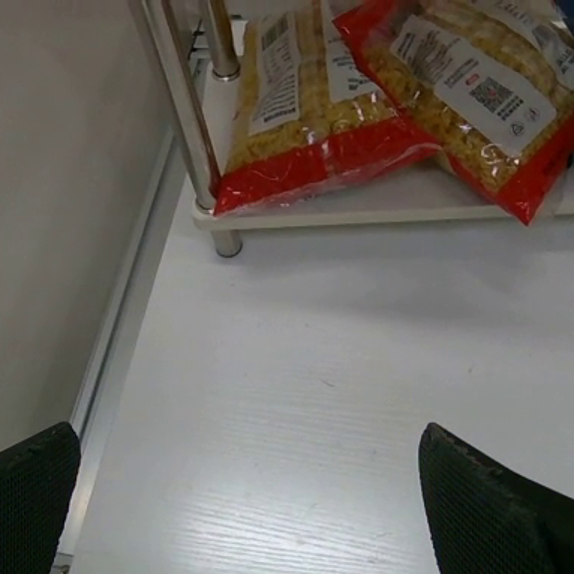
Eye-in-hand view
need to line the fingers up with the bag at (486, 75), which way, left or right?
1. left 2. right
2

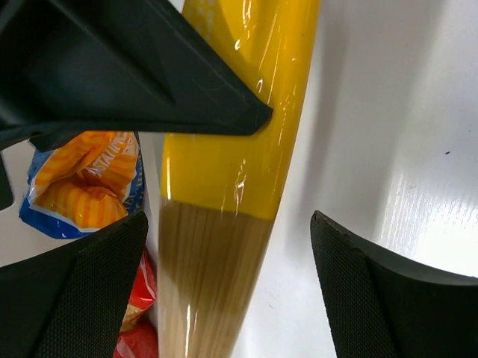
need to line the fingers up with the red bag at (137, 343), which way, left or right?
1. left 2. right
1

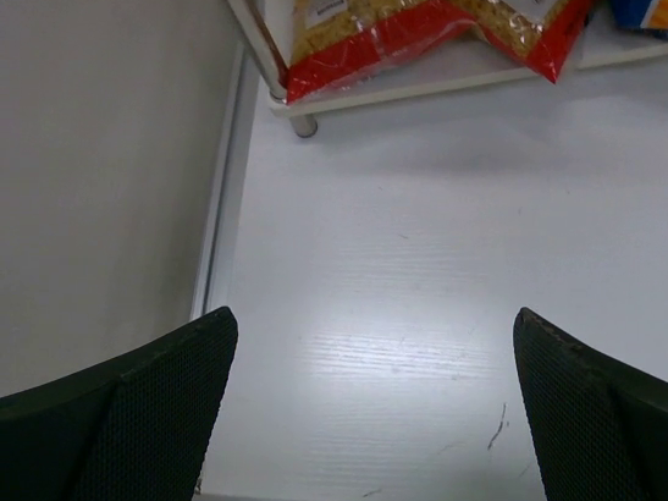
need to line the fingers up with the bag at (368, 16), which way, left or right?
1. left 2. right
1

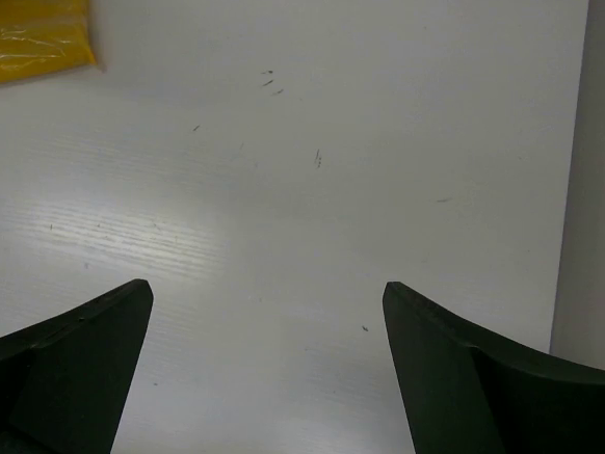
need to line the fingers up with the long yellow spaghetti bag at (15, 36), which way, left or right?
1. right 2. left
2

